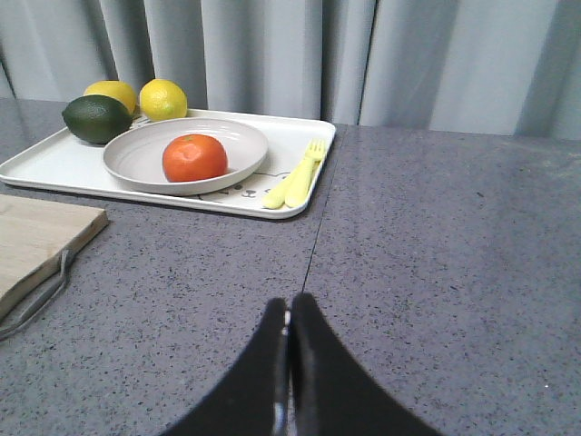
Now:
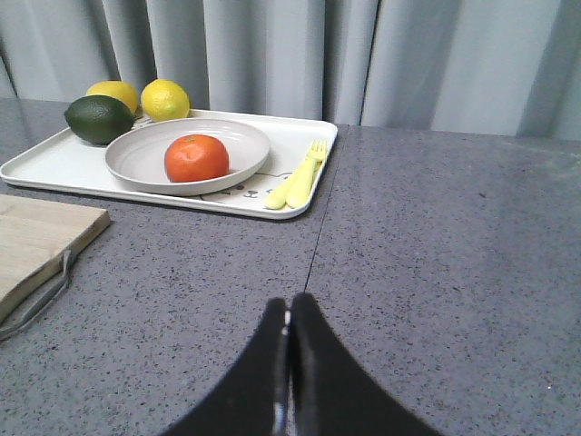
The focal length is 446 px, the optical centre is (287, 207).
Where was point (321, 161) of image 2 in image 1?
[319, 160]
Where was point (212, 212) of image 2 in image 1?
[211, 211]
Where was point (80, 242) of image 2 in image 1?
[78, 241]
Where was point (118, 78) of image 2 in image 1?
[116, 78]
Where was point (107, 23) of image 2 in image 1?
[105, 23]
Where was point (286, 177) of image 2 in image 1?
[284, 177]
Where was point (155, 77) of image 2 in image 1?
[153, 77]
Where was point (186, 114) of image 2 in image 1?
[184, 114]
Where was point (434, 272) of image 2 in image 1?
[432, 272]
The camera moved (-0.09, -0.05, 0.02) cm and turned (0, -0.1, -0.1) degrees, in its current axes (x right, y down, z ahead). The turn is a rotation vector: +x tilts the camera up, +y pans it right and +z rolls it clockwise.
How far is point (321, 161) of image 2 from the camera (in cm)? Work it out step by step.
Match in image 1: (319, 160)
Lens distortion: small
With the camera's turn undone = (319, 160) rotated by (0, 0.1, 0.1) degrees = (320, 160)
Shift in x = 320 - 321 = -1 px, too small to triangulate
Depth by eye ≈ 56.3 cm
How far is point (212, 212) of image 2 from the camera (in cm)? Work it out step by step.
Match in image 1: (211, 211)
Lens distortion: small
With the camera's turn undone = (211, 211) rotated by (0, 0.1, 0.1) degrees = (212, 211)
Shift in y = 211 - 212 = -1 px, too small to triangulate
Depth by eye ≈ 47.9 cm
